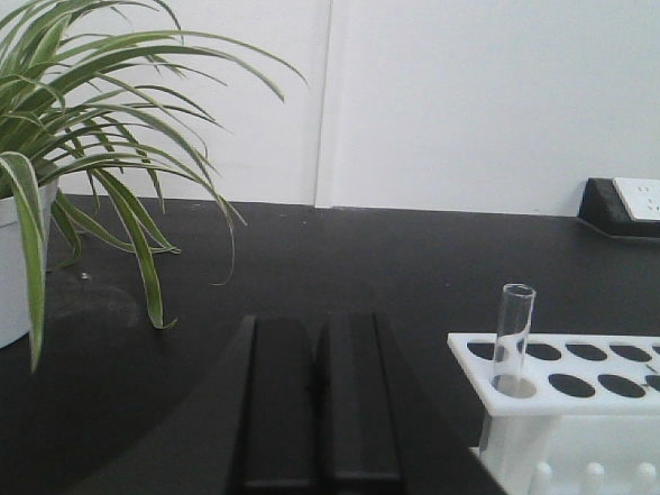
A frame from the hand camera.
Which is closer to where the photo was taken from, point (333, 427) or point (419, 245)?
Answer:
point (333, 427)
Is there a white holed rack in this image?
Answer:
Yes.
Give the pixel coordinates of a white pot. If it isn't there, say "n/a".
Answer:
(5, 257)
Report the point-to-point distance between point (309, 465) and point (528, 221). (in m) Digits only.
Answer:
0.865
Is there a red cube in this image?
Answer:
No.
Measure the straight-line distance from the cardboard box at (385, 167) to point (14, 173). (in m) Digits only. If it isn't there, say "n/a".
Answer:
n/a
